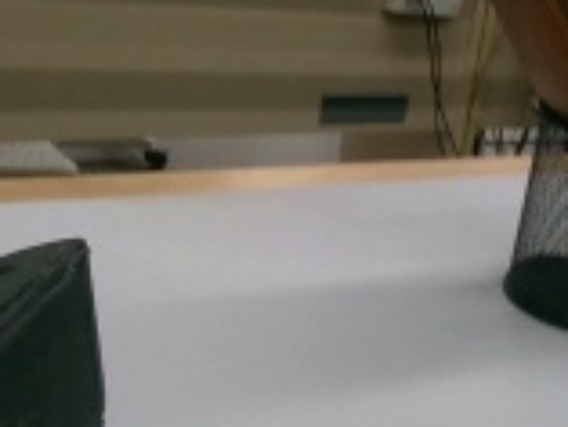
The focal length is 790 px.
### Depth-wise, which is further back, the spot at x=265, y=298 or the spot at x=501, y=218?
the spot at x=501, y=218

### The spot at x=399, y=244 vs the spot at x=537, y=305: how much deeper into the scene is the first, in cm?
around 7.7 centimetres

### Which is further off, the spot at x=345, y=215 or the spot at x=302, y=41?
the spot at x=302, y=41

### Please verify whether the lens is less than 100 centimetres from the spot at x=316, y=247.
yes

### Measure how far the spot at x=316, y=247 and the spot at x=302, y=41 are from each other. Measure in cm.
around 123.4 centimetres

